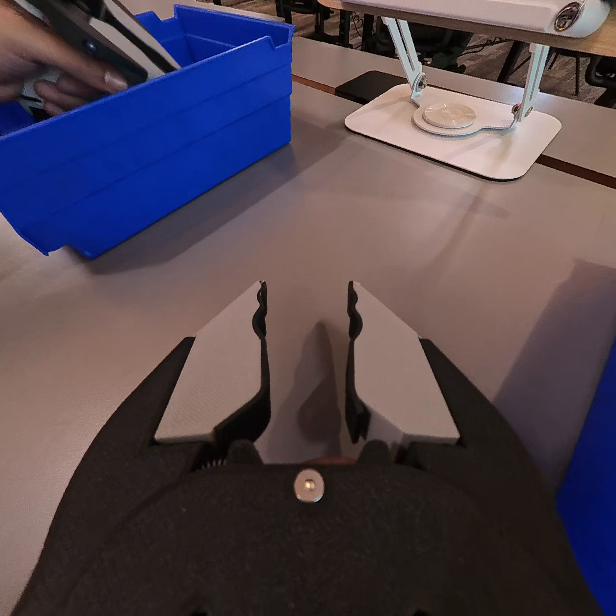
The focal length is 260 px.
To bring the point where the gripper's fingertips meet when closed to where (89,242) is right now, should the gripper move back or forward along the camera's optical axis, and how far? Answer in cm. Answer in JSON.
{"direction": "forward", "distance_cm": 7.4}

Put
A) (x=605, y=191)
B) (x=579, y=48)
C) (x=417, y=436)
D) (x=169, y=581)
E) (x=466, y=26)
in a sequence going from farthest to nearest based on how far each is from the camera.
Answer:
(x=605, y=191) → (x=466, y=26) → (x=579, y=48) → (x=417, y=436) → (x=169, y=581)

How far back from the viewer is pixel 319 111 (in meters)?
0.375

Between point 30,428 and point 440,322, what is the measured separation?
0.921 ft

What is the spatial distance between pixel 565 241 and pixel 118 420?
32.0cm

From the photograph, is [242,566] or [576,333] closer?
[242,566]

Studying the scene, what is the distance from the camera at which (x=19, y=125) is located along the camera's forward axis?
284mm

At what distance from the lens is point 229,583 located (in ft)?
0.127

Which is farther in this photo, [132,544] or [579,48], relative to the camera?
[579,48]

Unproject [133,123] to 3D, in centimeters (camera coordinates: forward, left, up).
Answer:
(19.7, 13.2, 14.0)

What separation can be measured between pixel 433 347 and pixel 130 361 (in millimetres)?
197

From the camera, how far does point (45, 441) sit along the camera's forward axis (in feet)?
0.524

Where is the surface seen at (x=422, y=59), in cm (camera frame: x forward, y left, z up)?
(181.5, -80.3, 174.3)

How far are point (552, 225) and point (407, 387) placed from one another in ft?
0.864

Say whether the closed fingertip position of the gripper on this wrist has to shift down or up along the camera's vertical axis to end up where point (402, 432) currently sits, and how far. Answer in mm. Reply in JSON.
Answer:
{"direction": "down", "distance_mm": 45}

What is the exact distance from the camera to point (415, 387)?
7.4cm

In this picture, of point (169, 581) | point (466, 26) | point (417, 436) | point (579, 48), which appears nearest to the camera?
point (169, 581)

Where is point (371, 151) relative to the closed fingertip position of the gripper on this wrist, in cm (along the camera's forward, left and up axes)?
(15.9, -7.7, 17.4)

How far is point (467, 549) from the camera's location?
0.138ft

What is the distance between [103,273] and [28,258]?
8.7 cm

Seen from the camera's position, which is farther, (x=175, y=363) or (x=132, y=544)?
(x=175, y=363)

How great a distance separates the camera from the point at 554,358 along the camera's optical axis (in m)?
0.169

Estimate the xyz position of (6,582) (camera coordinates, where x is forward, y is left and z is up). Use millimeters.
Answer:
(126, 148, -135)

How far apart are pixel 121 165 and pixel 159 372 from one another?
215 millimetres

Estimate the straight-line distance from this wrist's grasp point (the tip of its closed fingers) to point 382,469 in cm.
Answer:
11.2

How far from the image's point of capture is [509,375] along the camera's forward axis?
16.5 cm

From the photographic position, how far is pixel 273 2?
367.3cm
